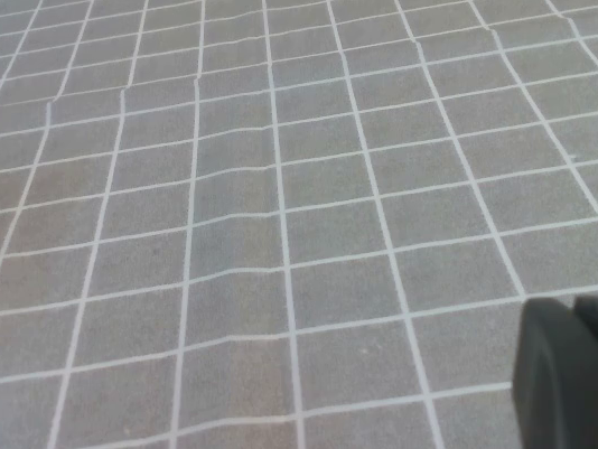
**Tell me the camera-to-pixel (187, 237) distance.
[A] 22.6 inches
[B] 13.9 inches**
B

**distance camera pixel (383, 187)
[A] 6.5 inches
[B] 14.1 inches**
B

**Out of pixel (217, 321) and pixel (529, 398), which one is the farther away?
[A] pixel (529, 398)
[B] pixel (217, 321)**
B

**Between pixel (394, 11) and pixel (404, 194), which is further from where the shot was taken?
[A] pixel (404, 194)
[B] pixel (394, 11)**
B

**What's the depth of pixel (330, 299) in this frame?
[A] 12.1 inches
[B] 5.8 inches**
A

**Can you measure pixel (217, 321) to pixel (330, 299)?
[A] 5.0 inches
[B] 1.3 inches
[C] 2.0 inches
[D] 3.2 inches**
C

